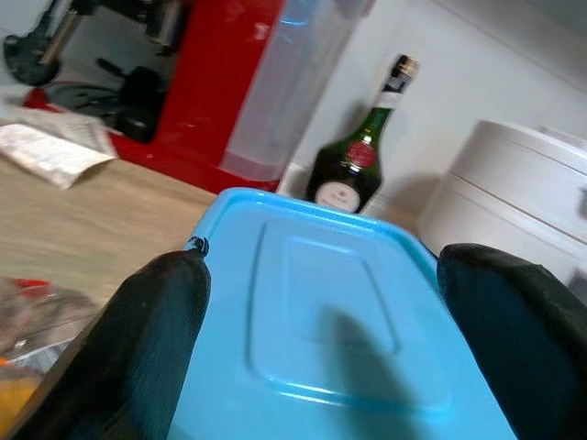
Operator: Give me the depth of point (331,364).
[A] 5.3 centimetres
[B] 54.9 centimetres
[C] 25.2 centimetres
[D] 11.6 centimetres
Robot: D
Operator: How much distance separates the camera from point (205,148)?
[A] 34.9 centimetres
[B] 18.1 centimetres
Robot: A
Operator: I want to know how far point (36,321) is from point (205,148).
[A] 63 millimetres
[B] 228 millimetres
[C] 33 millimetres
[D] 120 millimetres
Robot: B
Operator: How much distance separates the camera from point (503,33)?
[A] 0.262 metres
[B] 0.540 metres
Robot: B
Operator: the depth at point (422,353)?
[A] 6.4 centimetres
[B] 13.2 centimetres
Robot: B
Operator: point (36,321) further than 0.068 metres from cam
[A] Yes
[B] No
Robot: A
